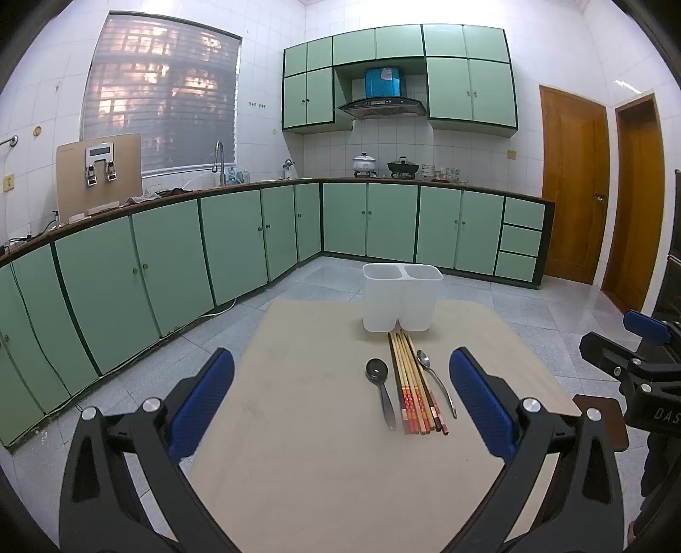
Relative to the camera, the black spoon near (380, 389) is deeper than the beige table near (324, 460) by 0.111 m.
Checking pixel (474, 307) against the white two-compartment utensil holder near (402, 297), the one with less depth is the white two-compartment utensil holder near (402, 297).
The distance between the camera and pixel (173, 141) comes out to 1.432 m.
As the crow flies, the metal spoon near (423, 359) to the white two-compartment utensil holder near (402, 297) is 0.125 m.
Relative to the camera, the metal spoon near (423, 359) sits at a depth of 0.423 m.
